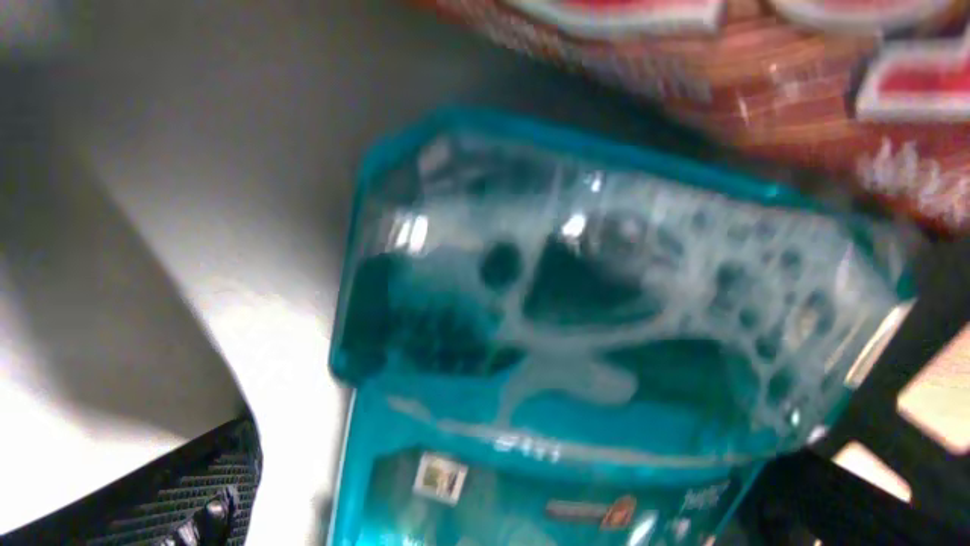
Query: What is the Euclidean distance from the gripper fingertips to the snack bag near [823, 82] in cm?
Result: 8.2 cm
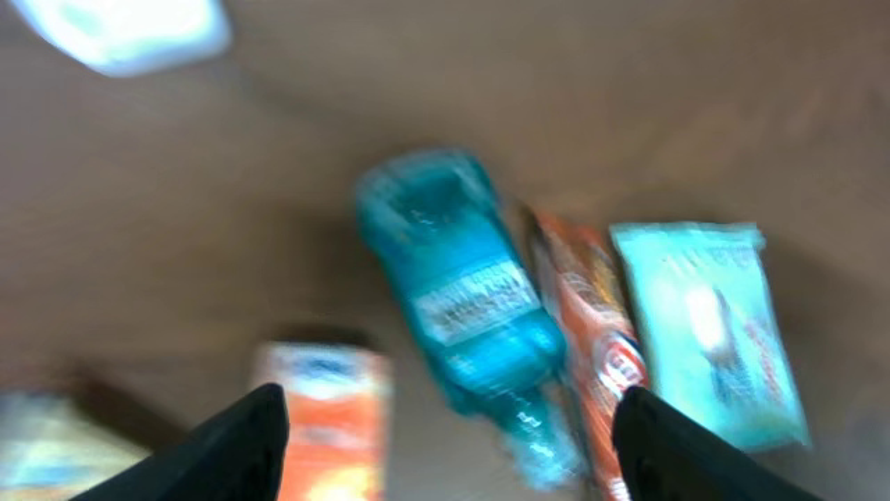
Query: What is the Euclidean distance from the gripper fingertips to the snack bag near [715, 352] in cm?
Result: 20.1 cm
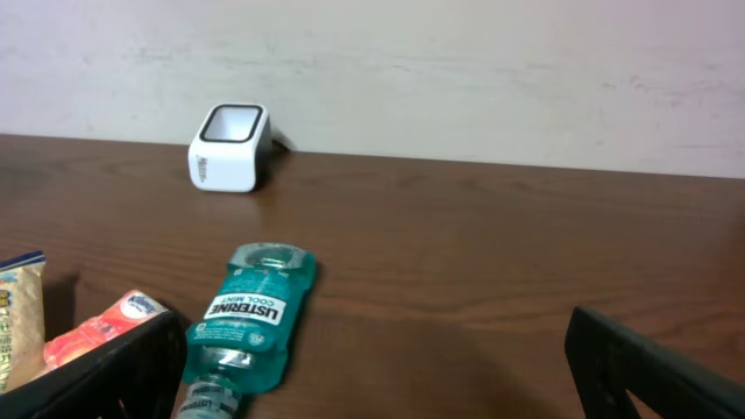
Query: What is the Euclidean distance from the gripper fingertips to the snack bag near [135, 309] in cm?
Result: 25.7 cm
